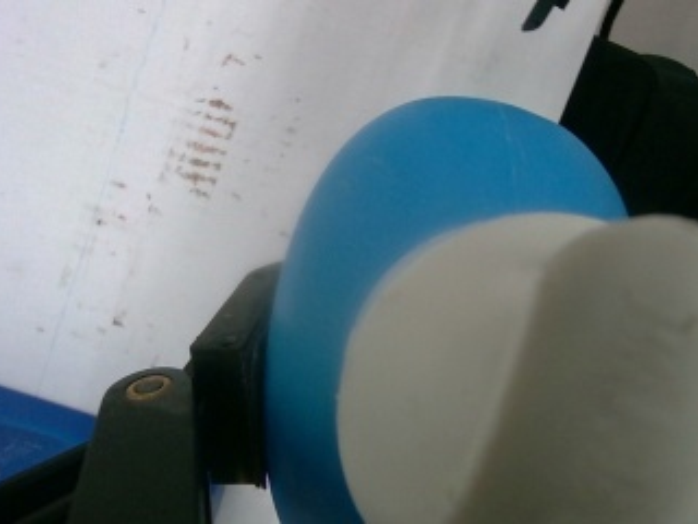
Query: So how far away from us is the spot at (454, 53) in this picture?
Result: It's about 34.5 centimeters away.
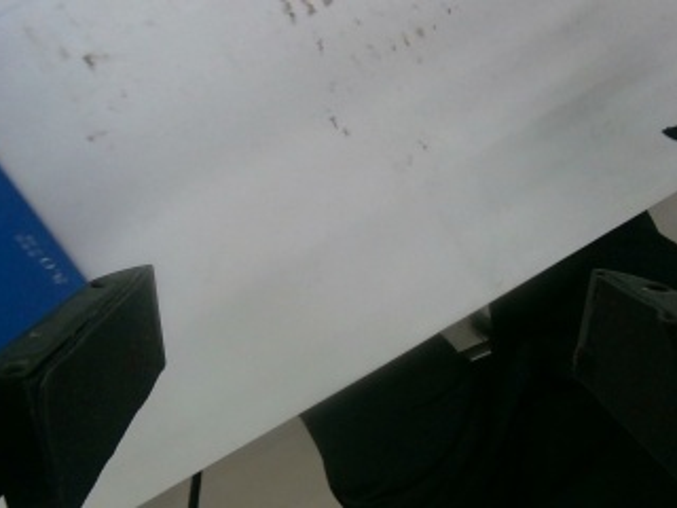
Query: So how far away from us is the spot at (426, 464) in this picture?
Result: It's about 44.5 centimeters away.
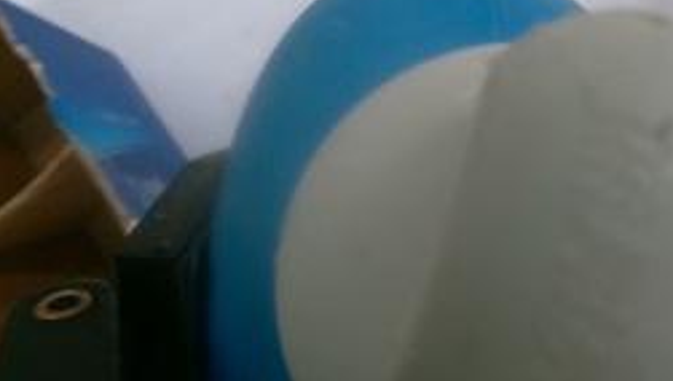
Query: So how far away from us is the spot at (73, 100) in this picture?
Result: It's about 29.6 centimeters away.
